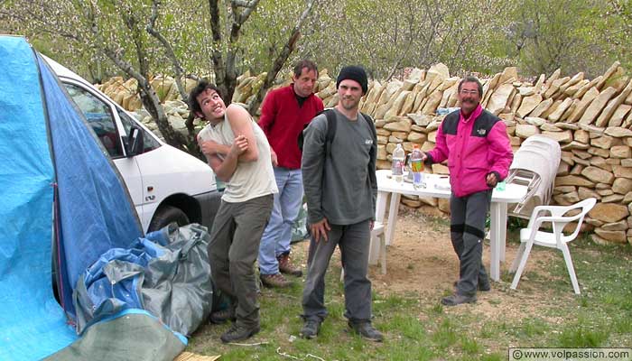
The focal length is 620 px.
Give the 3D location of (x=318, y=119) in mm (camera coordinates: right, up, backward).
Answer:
(14, 384, -3928)

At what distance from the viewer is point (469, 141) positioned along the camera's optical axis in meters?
4.90

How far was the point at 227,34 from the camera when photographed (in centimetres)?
873

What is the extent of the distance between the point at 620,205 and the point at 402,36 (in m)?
7.88

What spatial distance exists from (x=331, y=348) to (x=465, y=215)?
174 centimetres

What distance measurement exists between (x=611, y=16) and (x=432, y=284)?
13.2ft

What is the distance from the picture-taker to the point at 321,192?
4.00m

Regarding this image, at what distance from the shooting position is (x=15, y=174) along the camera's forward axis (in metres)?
3.92

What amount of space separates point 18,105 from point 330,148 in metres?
2.03

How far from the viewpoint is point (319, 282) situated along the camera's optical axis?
4.14 meters

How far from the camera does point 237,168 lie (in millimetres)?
3973

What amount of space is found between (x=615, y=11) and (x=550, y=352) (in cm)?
432

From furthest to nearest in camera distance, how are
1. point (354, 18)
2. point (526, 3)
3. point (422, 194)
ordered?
1. point (526, 3)
2. point (354, 18)
3. point (422, 194)

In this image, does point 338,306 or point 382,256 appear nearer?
point 338,306

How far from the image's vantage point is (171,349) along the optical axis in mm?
3713

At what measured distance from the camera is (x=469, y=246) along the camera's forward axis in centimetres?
496

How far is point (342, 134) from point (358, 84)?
33 cm

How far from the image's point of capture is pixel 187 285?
4.25 meters

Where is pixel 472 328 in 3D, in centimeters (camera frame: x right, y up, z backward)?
(112, -106, -446)

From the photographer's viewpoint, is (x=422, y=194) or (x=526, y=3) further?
(x=526, y=3)

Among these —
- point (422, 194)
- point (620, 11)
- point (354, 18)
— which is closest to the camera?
point (422, 194)

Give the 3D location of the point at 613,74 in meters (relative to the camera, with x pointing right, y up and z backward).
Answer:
(3.53, 1.26, -7.41)

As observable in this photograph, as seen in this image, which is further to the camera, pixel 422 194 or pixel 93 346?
pixel 422 194
